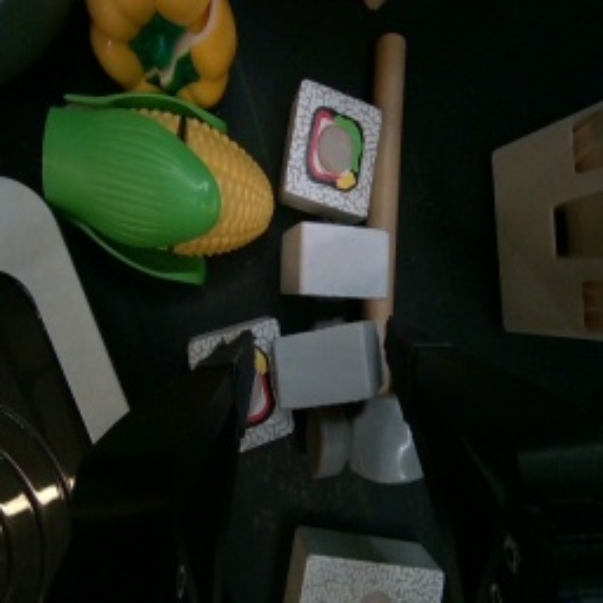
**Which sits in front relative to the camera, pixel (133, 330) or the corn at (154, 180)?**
The corn at (154, 180) is closer.

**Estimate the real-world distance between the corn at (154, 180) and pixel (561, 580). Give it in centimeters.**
Looks like 12.9cm.

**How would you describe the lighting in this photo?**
Dim, with dark shadows

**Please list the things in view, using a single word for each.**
Corn, pepper, blocks, dowel, gripper

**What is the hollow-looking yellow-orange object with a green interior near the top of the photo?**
A toy bell pepper

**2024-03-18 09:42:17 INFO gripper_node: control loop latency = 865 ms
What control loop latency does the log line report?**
The log line reports a control loop latency of 865 ms.

